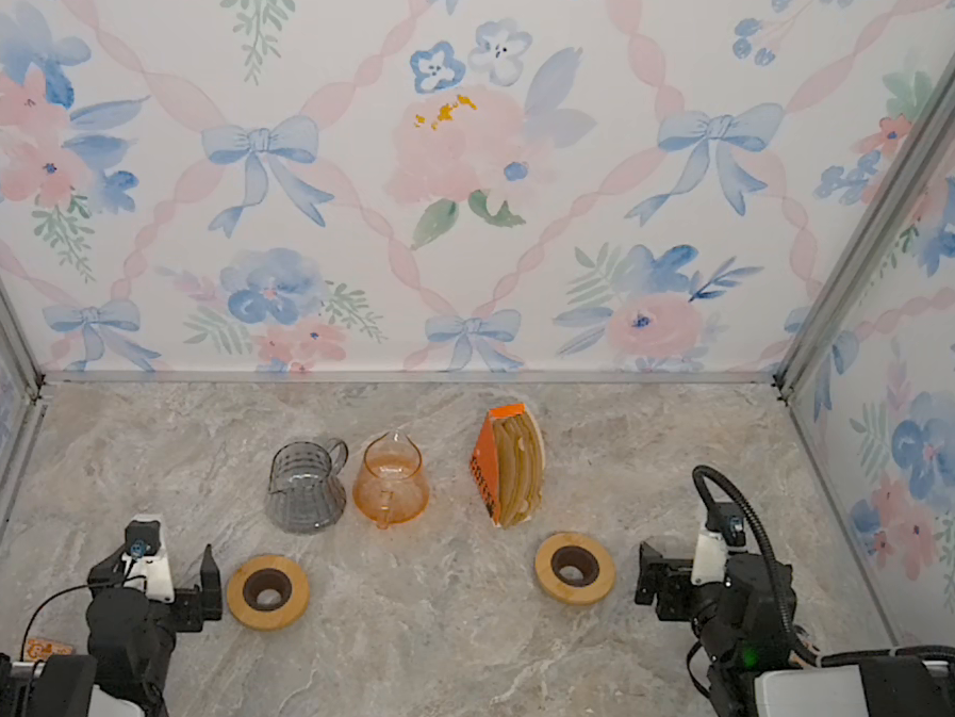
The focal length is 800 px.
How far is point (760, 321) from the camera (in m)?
1.219
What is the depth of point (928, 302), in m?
0.994
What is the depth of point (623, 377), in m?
1.296
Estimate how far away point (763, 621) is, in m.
0.731
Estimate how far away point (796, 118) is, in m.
0.971
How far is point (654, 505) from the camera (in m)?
1.099
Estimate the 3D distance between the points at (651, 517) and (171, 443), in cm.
68.6
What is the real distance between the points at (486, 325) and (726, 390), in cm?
39.4
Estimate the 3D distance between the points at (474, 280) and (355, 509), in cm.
38.2
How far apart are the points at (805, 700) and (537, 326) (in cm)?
71.6
